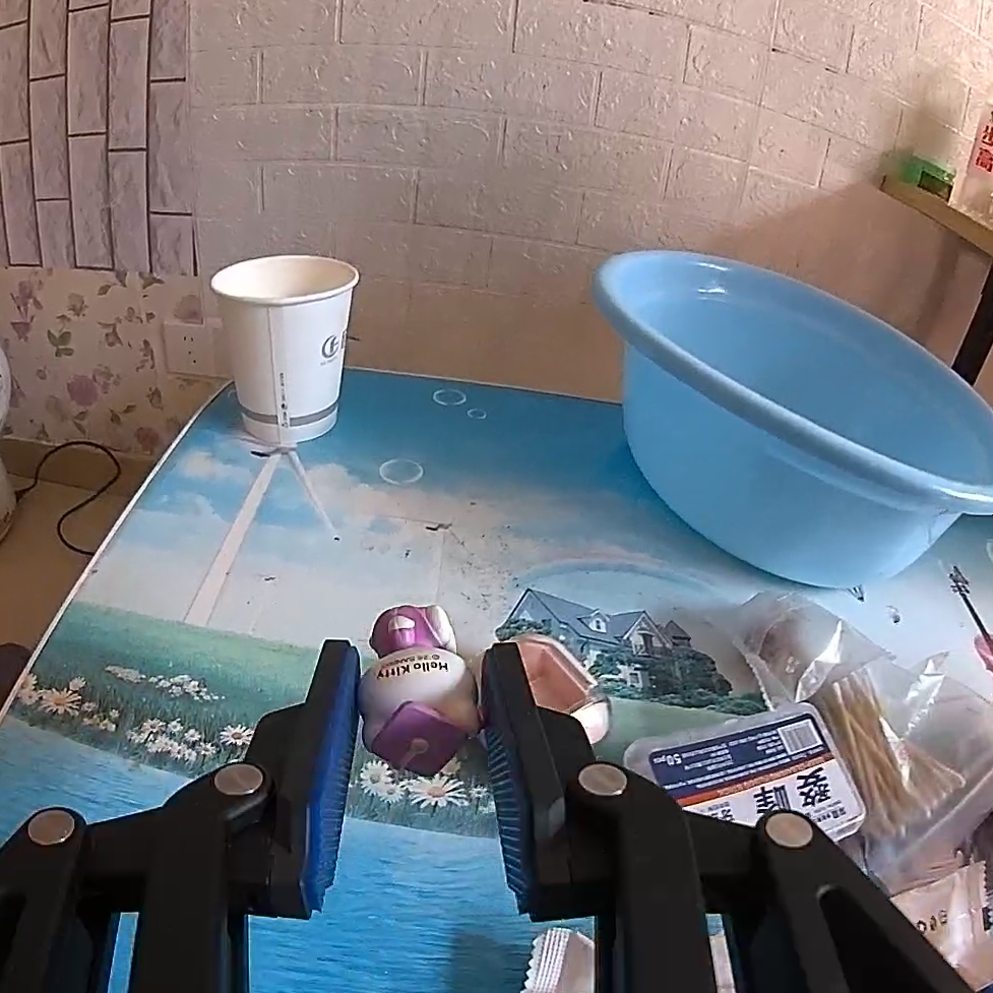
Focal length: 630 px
Query: How far does the camera sit from the small rounded Hello Kitty bottle at (420, 708)?
(A) 15 cm
(B) 7 cm
(C) 10 cm
(D) 5 cm
Result: C
Query: I need the width of the white paper cup at (284, 309).
(A) 3 cm
(B) 1 cm
(C) 12 cm
(D) 6 cm
Result: D
Query: Camera-wise, the slipper at (2, 667) or the smooth light-blue plastic basin, which is closer?
(A) the smooth light-blue plastic basin
(B) the slipper
Result: A
